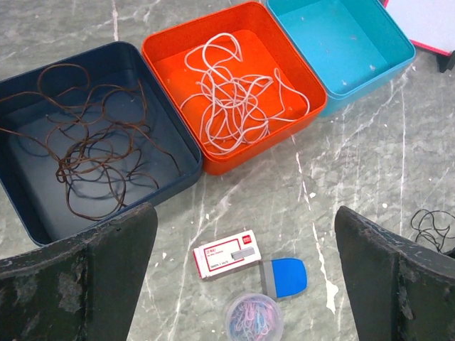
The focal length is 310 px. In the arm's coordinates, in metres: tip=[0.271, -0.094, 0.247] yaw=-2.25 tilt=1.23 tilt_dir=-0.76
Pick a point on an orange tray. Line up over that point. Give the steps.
Orange tray: pixel (244, 20)
Where the gripper would land: (205, 249)
Error right in the image ~ 0.033 m
Error up in the image ~ 0.329 m
Image right, in the arm's axes = (cos(yaw), sin(yaw)) = (cos(-2.25), sin(-2.25)) = (-0.628, -0.778)
Image up, in the arm's axes = (-sin(yaw), cos(yaw)) = (0.778, -0.628)
Move = error right * image right + error up * image up = 0.033 * (-0.628, -0.778) + 0.329 * (0.778, -0.628) = (0.235, -0.232) m
Target = tip + move = (0.271, -0.094) + (0.235, -0.232) = (0.506, -0.326) m
Distance to move = sqrt(0.235**2 + (-0.232)**2) = 0.330 m
Lined up before the move (within 0.02 m)? 0.330 >= 0.02, so no
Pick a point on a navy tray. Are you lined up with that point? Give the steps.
Navy tray: pixel (24, 166)
Where the gripper would land: (205, 249)
Error right in the image ~ -0.210 m
Error up in the image ~ 0.085 m
Image right, in the arm's axes = (cos(yaw), sin(yaw)) = (cos(-2.25), sin(-2.25)) = (-0.628, -0.778)
Image up, in the arm's axes = (-sin(yaw), cos(yaw)) = (0.778, -0.628)
Move = error right * image right + error up * image up = -0.210 * (-0.628, -0.778) + 0.085 * (0.778, -0.628) = (0.198, 0.110) m
Target = tip + move = (0.271, -0.094) + (0.198, 0.110) = (0.469, 0.016) m
Distance to move = sqrt(0.198**2 + 0.110**2) = 0.227 m
Lined up (within 0.02 m)? 0.227 >= 0.02, so no
